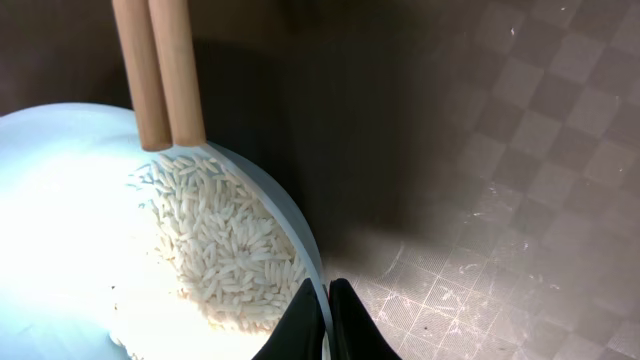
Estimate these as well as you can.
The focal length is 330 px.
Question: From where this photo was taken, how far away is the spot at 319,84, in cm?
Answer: approx. 10.8 centimeters

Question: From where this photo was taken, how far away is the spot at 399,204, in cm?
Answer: approx. 11.2 centimeters

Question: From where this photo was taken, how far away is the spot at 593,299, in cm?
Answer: approx. 11.0 centimeters

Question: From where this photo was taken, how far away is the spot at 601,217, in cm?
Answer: approx. 10.5 centimeters

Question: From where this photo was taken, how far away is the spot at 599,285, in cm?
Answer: approx. 10.9 centimeters

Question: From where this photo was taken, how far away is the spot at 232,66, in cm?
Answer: approx. 11.1 centimeters

